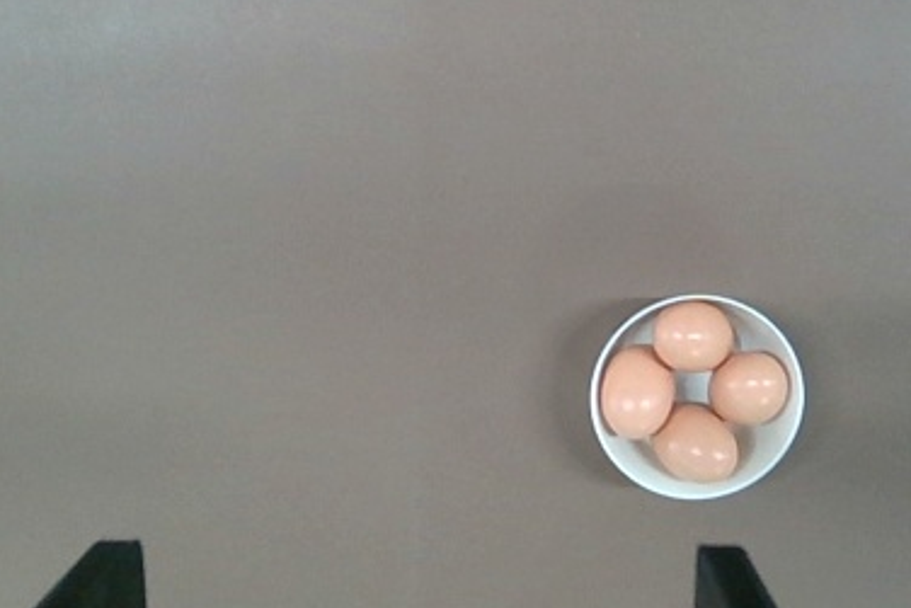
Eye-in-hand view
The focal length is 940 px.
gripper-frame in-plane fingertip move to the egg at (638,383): 9.6 centimeters right; 7.0 centimeters down
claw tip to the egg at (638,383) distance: 37.1 centimeters
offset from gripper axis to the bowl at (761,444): 16.8 centimeters right; 10.7 centimeters down
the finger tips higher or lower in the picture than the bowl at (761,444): lower
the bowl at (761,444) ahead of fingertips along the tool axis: 35.6 centimeters
